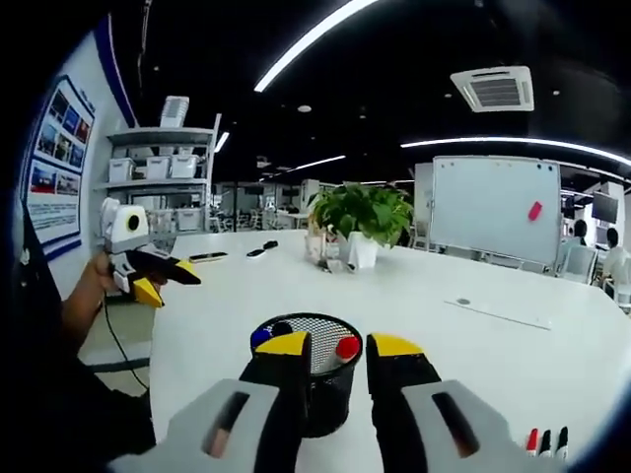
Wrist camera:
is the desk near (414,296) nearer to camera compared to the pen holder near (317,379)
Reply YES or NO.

NO

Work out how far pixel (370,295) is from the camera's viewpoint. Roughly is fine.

496 mm

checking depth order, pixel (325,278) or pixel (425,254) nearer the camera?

pixel (325,278)

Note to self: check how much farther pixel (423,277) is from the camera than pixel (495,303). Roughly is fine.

244 mm

